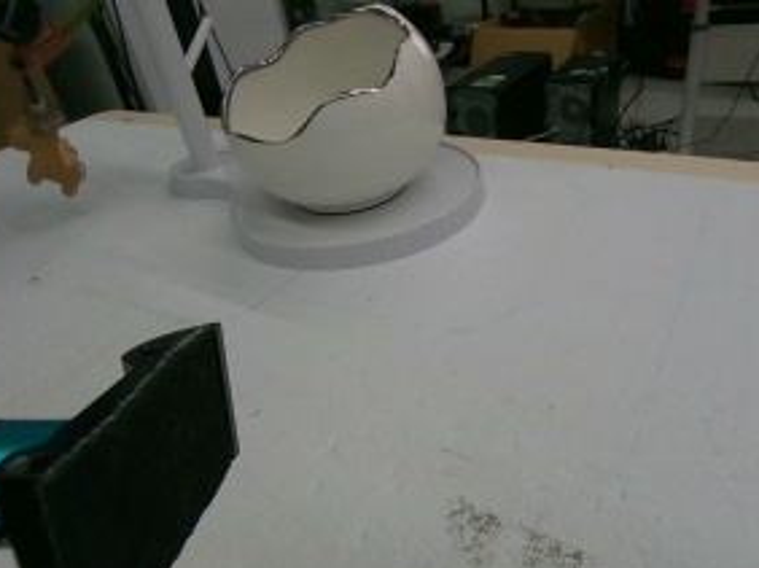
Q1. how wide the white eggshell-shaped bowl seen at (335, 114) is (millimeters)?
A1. About 122 millimeters across.

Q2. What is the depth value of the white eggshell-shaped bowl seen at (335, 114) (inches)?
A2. 11.6 inches from the camera.

